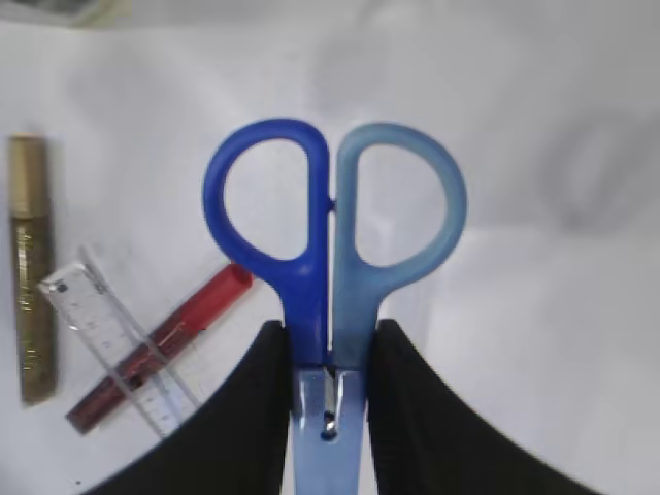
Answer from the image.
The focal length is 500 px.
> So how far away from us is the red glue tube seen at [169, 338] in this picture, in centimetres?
Somewhere near 20.8 centimetres.
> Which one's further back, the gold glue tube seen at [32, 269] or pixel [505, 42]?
The gold glue tube seen at [32, 269] lies farther out.
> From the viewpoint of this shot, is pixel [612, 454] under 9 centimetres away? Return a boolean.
False
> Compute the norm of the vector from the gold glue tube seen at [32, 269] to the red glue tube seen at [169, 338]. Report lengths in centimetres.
7.2 centimetres or so.
